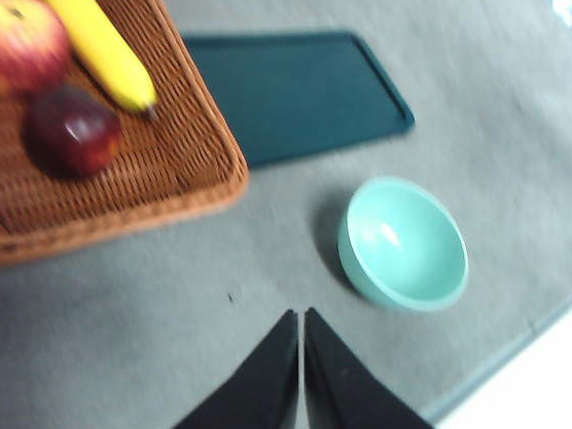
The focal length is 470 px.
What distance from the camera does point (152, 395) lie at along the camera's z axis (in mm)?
314

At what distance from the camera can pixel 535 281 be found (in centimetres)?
51.6

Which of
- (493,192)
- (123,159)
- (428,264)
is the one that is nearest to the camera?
(123,159)

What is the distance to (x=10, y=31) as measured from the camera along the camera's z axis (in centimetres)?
31.4

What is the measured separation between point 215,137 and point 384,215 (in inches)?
7.15

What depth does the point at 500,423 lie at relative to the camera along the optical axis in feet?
1.342

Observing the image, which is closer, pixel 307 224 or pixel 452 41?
pixel 307 224

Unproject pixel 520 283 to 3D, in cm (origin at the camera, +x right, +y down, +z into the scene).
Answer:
(25.6, 7.5, 50.5)

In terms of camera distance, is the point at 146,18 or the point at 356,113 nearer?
the point at 146,18

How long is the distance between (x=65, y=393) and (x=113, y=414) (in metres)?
0.032

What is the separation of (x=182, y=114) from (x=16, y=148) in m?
0.121

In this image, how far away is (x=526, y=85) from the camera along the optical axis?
72.8cm

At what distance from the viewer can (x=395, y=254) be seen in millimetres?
447

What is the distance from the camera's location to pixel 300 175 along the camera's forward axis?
17.97 inches

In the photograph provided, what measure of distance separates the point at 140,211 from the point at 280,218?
148 millimetres

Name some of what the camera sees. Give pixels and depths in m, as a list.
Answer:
- red apple (13, 42): 0.314 m
- bare gray tabletop (170, 345): 0.333 m
- yellow banana (90, 33): 0.370 m
- plum (72, 129): 0.308 m

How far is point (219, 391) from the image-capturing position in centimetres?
8.3

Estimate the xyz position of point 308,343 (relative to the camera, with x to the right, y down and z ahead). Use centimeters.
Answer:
(0.5, 2.8, 10.3)
